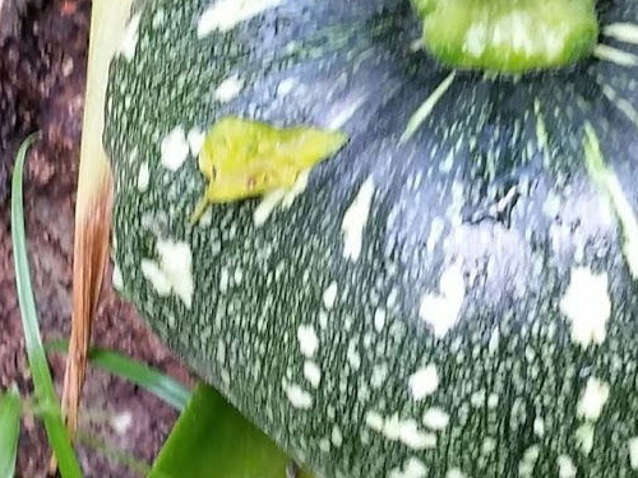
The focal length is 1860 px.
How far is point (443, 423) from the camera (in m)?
0.38
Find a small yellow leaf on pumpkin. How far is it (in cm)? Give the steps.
Location: (259, 158)
Opposite edges: (202, 172), (343, 137)
Size in pixels = √((343 - 202)² + (172 - 137)²) = 145 px
Real size ≈ 3.0 cm
Depth = focal length · real size / size in pixels = 1860 · 3.0 / 145 = 38.5 cm
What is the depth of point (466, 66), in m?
0.40
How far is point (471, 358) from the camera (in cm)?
37.4
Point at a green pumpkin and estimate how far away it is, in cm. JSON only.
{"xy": [537, 202], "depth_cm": 37.8}
